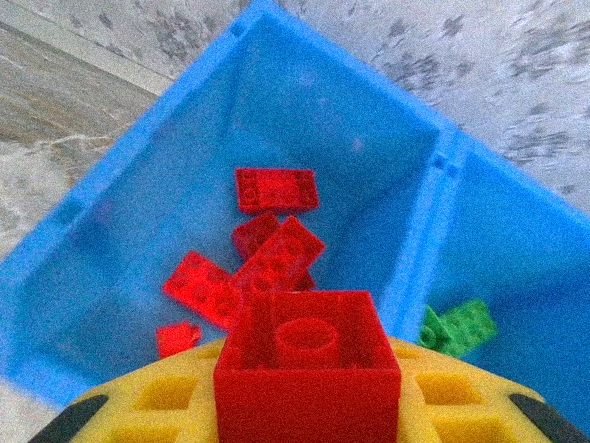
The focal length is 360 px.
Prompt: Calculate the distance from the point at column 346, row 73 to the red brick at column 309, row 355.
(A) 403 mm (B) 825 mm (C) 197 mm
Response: (C) 197 mm

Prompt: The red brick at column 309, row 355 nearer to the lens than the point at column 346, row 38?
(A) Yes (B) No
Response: (A) Yes

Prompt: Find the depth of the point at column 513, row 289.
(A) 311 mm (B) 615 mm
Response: (A) 311 mm

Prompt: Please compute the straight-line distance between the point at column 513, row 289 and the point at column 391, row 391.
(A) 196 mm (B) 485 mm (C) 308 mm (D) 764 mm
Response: (C) 308 mm

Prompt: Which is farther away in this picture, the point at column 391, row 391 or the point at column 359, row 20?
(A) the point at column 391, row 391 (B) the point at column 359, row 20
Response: (B) the point at column 359, row 20

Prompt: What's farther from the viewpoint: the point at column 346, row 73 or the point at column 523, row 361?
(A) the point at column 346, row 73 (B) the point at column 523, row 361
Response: (B) the point at column 523, row 361

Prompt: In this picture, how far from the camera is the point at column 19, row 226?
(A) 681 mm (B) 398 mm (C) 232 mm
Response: (C) 232 mm

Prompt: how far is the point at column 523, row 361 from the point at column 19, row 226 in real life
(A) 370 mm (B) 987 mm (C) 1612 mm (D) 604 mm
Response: (A) 370 mm

